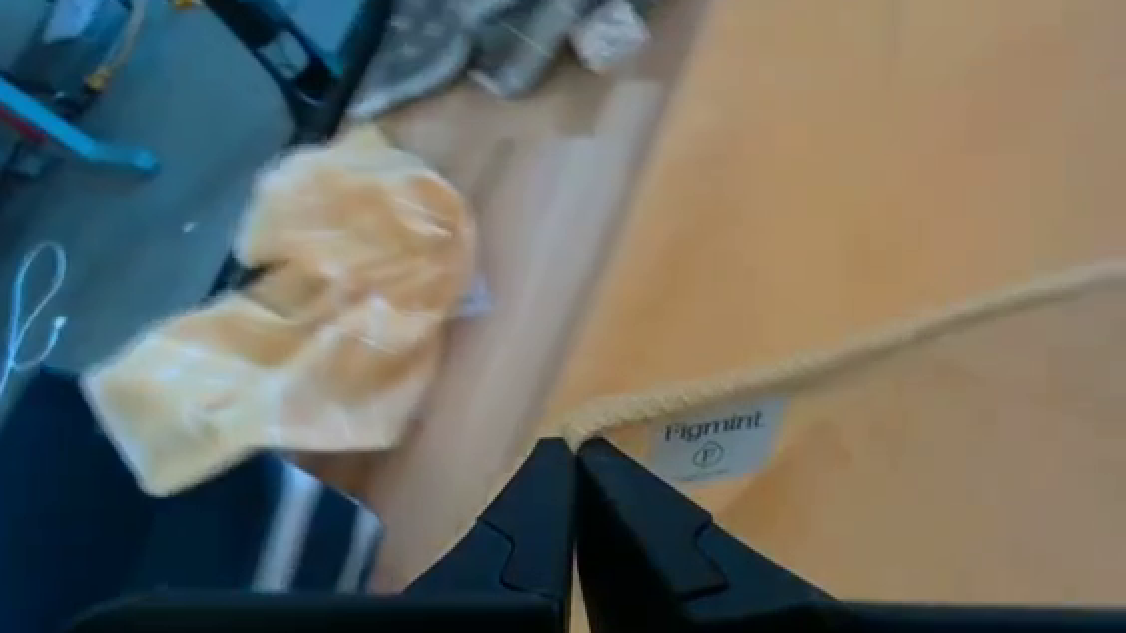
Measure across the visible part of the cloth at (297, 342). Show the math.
Physical size ≈ 27.6 cm
Edge pixels: (163, 494), (443, 179)
Size in the image = √((443 - 163)² + (494 - 179)²) = 421 px
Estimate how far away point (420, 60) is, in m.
0.599
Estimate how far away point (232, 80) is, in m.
2.269
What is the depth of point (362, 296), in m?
0.439
